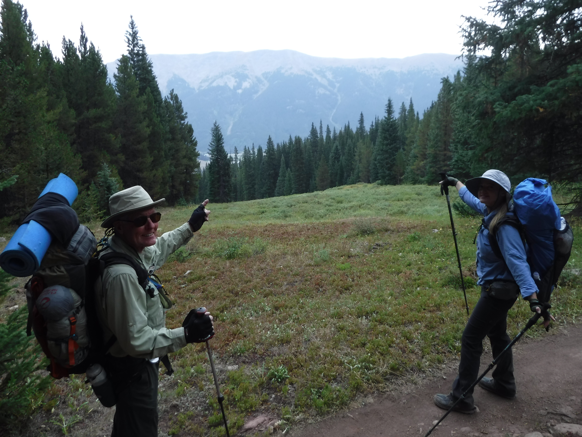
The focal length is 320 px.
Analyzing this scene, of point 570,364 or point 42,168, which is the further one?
point 42,168

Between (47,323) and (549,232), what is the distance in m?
4.69

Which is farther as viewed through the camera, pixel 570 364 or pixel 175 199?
pixel 175 199

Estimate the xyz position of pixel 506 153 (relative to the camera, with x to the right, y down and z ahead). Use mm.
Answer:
(8147, -2454, 12281)

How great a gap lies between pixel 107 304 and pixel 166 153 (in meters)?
40.4

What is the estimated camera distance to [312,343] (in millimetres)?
5992

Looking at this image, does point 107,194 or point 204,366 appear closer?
point 204,366

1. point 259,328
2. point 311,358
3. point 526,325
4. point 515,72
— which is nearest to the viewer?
point 526,325

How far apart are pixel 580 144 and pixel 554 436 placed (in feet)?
38.5

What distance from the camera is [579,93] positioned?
9594 millimetres

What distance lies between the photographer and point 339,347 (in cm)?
581

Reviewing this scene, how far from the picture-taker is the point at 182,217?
27000mm

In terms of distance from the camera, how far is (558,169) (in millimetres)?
11805

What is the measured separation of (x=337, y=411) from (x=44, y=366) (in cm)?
358

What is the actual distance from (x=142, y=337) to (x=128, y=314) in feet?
0.69

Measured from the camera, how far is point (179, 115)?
44656mm

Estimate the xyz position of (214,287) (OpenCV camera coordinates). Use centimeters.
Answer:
(-223, 204, 952)

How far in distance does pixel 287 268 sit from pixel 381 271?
307 cm

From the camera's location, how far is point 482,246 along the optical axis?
3.97m

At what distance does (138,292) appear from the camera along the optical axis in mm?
2510

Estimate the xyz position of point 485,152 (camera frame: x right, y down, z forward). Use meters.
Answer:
(7.52, -2.56, 12.56)

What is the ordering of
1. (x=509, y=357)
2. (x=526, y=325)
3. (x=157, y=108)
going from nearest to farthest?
(x=526, y=325)
(x=509, y=357)
(x=157, y=108)

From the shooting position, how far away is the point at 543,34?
11023 mm
